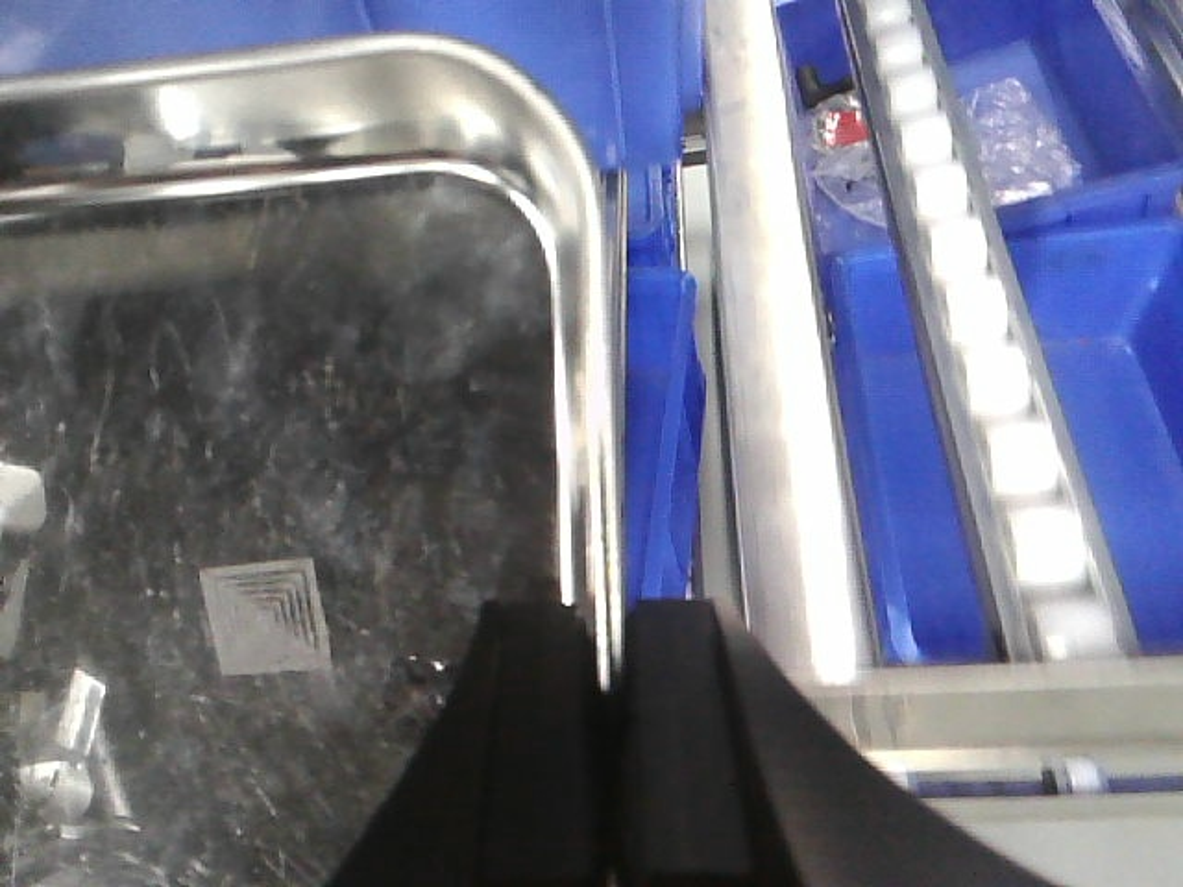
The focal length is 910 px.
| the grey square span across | 0.020 meters |
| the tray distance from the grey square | 0.036 meters |
